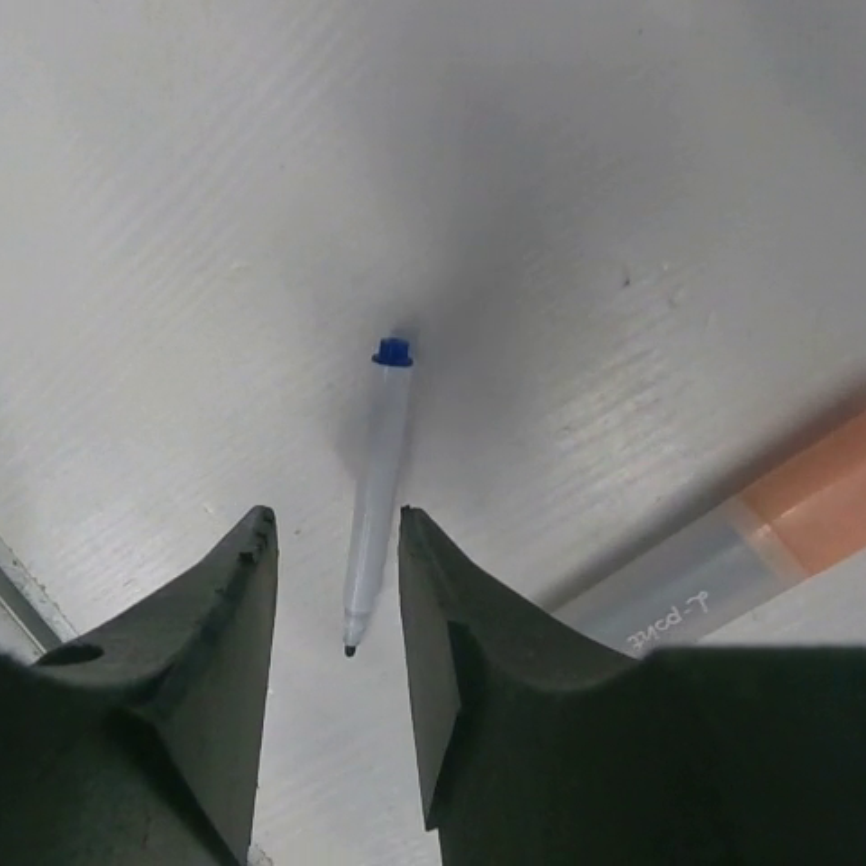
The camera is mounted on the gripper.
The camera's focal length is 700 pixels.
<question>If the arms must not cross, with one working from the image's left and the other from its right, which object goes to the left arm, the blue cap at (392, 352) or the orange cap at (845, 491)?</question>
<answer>The blue cap</answer>
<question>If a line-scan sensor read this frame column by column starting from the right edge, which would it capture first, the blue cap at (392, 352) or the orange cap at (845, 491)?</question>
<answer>The orange cap</answer>
